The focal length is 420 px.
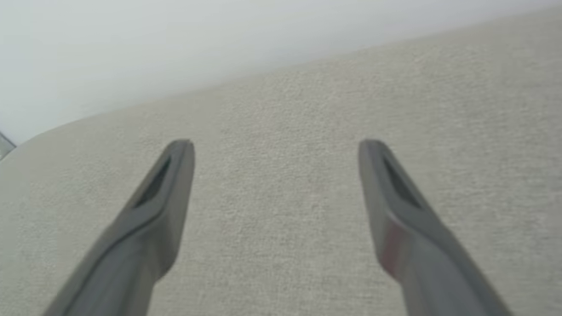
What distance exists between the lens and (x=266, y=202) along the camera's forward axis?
0.316m

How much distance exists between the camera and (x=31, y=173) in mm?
560

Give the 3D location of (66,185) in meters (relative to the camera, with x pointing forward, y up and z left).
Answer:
(0.479, -0.031, 0.249)

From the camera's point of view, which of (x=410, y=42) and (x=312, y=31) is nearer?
(x=410, y=42)

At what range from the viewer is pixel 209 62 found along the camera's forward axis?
689 mm

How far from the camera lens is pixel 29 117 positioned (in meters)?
0.950

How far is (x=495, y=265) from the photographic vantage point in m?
0.218

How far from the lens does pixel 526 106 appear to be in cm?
27.9

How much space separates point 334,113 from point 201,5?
35.7 centimetres

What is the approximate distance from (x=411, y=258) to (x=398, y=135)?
239 mm

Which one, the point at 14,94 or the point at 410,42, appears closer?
the point at 410,42

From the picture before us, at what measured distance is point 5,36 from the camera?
2.511ft

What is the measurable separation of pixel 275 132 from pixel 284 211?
3.75 inches

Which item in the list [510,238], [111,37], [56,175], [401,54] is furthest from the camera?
[111,37]

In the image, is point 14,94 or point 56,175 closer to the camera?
point 56,175

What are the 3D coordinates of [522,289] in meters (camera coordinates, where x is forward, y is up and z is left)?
(0.206, -0.063, -0.117)

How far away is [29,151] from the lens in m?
0.628

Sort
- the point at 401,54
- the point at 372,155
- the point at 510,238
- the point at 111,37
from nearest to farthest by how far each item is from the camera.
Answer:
1. the point at 372,155
2. the point at 510,238
3. the point at 401,54
4. the point at 111,37

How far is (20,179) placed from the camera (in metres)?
0.558

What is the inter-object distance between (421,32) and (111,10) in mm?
484

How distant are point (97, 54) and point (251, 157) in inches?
20.58

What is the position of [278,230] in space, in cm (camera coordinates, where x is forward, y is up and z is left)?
(29.3, -4.9, 0.2)

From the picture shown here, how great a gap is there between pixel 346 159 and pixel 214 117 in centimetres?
18.6
